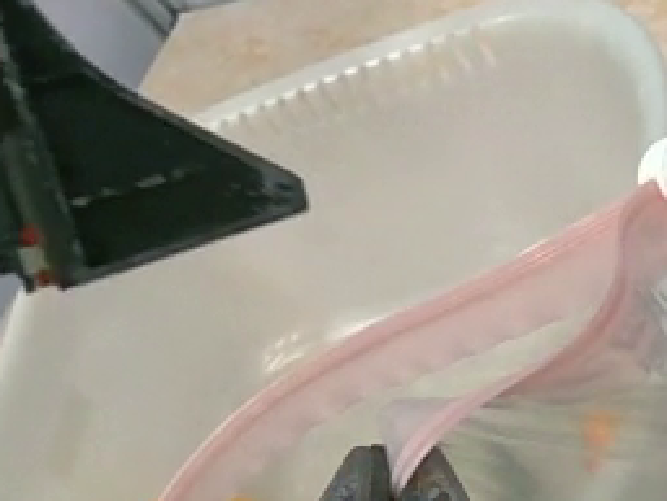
[request] Distance of pixel (582, 162) from the lens? Tell me briefly.
[reply] Looks like 52.6 cm.
[request] What is the true 3D distance from pixel (460, 73) to pixel (227, 289)? Answer in a sentence.
[reply] It's about 20.4 cm.
[request] What's the depth of pixel (491, 76) in this frame? Tell me briefly.
[reply] Roughly 51.0 cm.
[request] What depth would a depth sensor at the camera report for pixel (460, 73)? Answer in a sentence.
[reply] The depth is 51.6 cm.
[request] distance from camera to pixel (247, 188)? Tell me briefly.
[reply] 37.1 cm from the camera.
